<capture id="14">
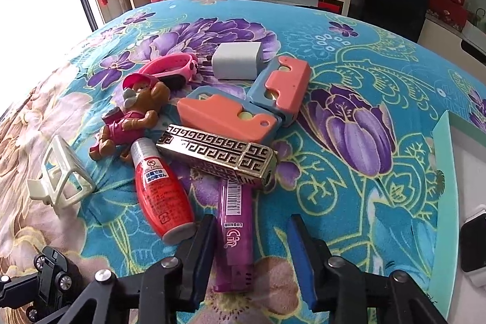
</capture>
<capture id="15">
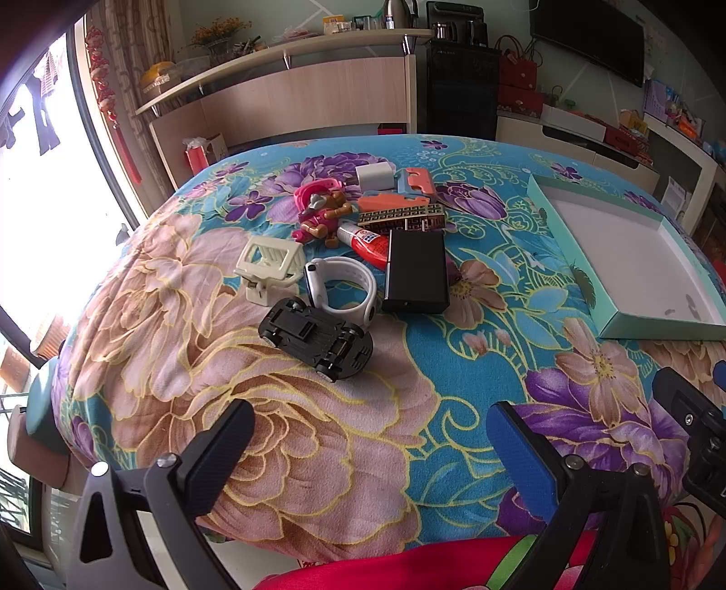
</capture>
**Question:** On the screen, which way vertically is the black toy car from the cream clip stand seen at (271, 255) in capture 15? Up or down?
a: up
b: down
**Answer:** b

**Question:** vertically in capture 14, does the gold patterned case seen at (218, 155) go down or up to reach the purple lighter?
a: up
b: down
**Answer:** b

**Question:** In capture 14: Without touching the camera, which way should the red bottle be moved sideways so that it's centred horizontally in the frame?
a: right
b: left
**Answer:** a

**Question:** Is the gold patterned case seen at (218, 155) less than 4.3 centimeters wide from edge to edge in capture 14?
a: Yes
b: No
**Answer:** a

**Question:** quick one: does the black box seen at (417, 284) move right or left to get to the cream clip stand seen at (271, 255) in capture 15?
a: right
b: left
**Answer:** b

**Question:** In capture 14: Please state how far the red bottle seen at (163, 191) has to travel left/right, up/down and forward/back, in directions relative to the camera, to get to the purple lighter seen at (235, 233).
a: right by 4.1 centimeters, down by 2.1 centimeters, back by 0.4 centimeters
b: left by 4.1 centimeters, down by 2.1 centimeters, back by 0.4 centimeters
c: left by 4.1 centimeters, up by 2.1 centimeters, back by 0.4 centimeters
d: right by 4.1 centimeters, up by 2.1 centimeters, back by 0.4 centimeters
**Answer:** a

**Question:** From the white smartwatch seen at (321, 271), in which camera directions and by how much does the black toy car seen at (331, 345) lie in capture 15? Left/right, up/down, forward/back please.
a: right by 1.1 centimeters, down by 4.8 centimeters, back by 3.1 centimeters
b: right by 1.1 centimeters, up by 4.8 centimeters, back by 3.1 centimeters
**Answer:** a

